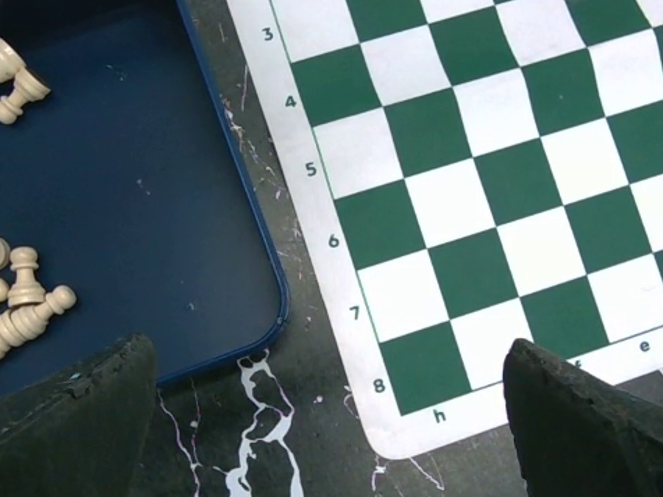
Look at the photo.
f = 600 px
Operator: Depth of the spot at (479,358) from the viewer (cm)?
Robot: Roughly 29.4 cm
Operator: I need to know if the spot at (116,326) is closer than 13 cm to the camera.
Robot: No
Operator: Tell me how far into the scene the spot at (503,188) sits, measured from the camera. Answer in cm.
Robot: Roughly 30.5 cm
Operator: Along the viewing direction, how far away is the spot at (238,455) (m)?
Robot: Roughly 0.285 m
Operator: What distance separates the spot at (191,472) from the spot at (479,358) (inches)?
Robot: Roughly 5.9 in
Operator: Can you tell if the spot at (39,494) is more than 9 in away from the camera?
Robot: No
